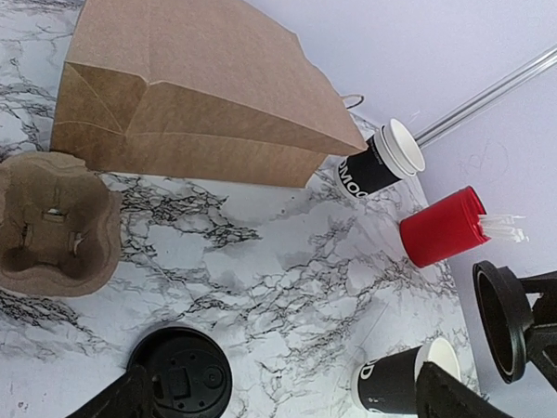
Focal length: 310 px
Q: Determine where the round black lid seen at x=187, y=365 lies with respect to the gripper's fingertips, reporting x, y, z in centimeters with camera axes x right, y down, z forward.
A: (-7.2, 5.6, 12.2)
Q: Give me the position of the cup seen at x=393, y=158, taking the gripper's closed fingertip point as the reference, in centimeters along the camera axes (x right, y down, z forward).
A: (15.4, -14.1, 31.4)
